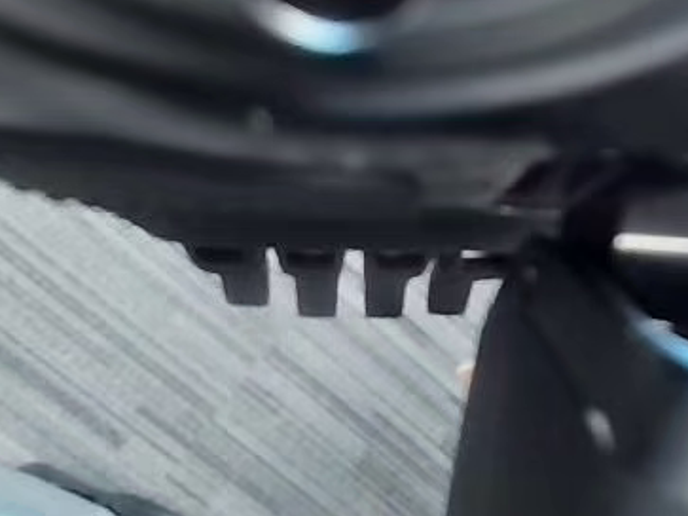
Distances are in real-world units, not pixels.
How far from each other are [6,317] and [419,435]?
431 millimetres

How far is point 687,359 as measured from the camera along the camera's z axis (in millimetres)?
42

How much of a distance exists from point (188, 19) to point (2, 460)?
55.8cm

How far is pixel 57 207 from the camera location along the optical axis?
56.4cm

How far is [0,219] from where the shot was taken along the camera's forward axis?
544mm

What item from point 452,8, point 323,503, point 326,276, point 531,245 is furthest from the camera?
point 323,503

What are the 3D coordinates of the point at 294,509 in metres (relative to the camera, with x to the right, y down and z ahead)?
(-0.052, 0.261, 0.553)

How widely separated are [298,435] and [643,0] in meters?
0.578

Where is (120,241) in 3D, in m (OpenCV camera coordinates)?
(-0.220, -0.012, 0.575)

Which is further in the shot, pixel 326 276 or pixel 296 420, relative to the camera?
pixel 296 420

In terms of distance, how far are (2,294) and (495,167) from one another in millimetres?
571

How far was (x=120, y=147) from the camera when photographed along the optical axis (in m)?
0.057

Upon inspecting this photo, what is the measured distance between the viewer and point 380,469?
596 mm

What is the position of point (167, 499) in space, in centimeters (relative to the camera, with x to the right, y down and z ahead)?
(-16.9, 23.2, 51.9)

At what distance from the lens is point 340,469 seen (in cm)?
58.1

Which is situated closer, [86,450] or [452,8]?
[452,8]

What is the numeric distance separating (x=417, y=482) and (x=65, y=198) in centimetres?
61.0

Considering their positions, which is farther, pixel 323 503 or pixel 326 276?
pixel 323 503

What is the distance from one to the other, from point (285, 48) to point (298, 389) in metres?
0.569

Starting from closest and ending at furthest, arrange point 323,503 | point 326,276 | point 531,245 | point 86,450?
point 531,245, point 326,276, point 86,450, point 323,503

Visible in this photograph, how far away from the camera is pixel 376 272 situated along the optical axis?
0.343 ft

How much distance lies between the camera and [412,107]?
50 millimetres

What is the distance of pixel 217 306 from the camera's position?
58.8 cm
